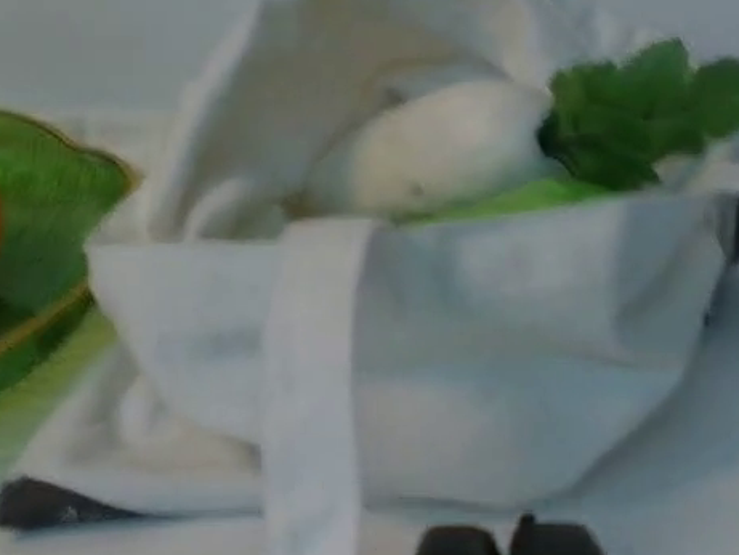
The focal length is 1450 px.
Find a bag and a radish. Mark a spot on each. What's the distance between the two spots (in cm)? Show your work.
Bag: at (303, 360), depth: about 34.2 cm
Radish: at (488, 135), depth: about 47.2 cm
Gap in the image plane: about 8.0 cm
Depth gap = 47.2 - 34.2 = 13.0 cm
Straight-line distance = sqrt(gap in the image plane^2 + depth gap^2) = sqrt(8.0^2 + 13.0^2) = 15.3 cm
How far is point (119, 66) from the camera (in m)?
0.611
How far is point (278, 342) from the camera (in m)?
0.346
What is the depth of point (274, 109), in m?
0.487
